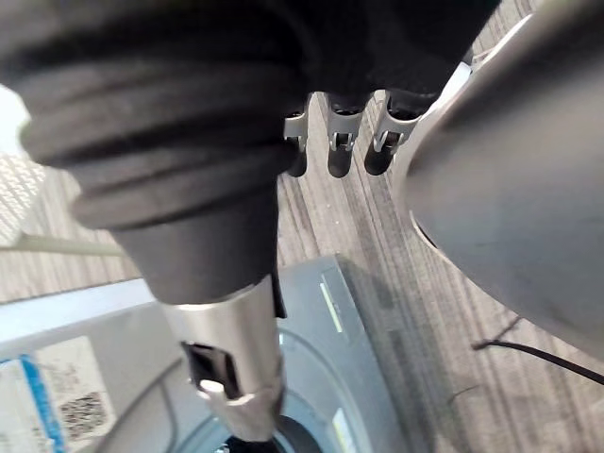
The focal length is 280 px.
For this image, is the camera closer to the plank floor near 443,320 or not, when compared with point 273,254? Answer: no
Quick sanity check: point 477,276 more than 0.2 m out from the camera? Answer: no
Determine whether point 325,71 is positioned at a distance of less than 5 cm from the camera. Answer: no
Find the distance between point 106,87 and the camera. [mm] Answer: 40 mm or so.
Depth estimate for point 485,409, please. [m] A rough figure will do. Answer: I'd say 0.54 m.
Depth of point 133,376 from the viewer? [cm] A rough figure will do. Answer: Looks like 19 cm.
